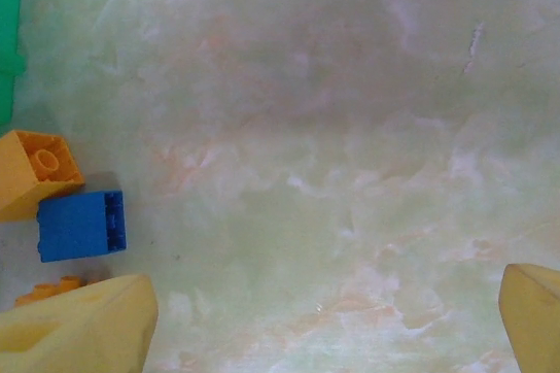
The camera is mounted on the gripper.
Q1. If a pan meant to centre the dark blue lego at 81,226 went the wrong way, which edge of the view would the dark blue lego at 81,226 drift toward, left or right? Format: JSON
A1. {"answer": "left"}

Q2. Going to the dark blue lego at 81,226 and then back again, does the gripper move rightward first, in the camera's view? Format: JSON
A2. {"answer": "no"}

